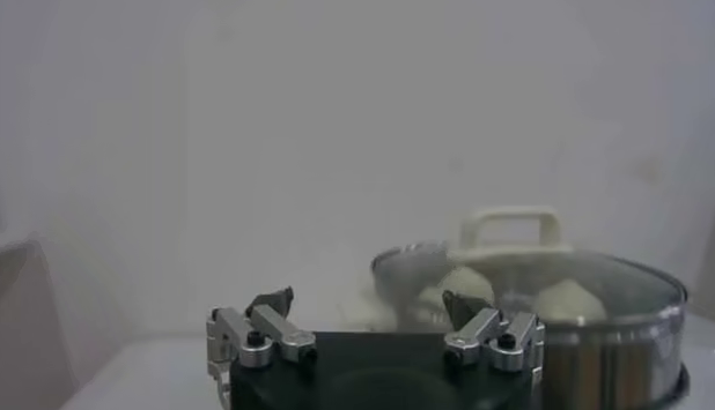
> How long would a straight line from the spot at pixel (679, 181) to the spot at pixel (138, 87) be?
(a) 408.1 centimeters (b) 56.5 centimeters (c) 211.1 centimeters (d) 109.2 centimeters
d
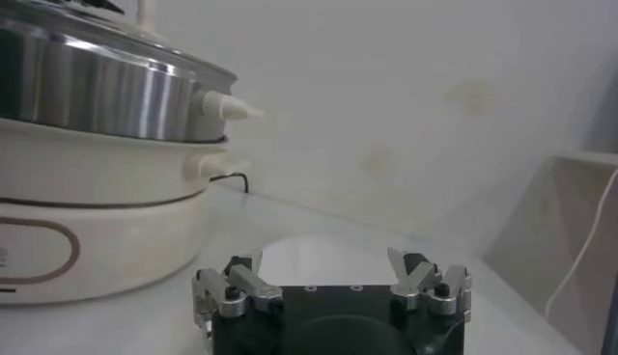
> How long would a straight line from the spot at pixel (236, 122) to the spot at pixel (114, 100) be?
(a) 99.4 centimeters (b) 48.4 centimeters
b
